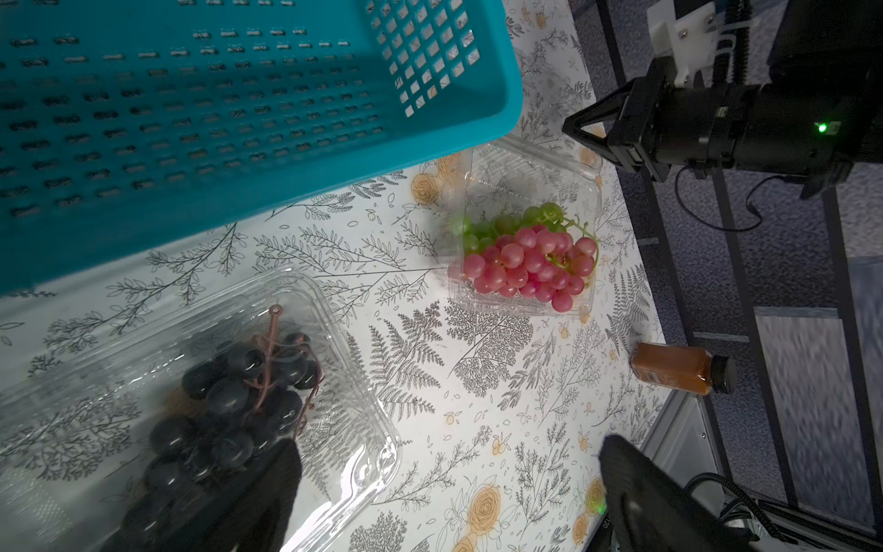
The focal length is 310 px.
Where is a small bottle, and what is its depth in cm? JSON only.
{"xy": [694, 370], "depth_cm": 38.3}
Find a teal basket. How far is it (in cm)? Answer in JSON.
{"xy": [185, 113], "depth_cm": 18.6}
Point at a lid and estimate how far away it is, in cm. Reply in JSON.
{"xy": [722, 363], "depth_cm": 36.9}
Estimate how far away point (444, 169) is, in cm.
29.0
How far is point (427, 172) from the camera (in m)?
0.280
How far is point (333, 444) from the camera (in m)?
0.225
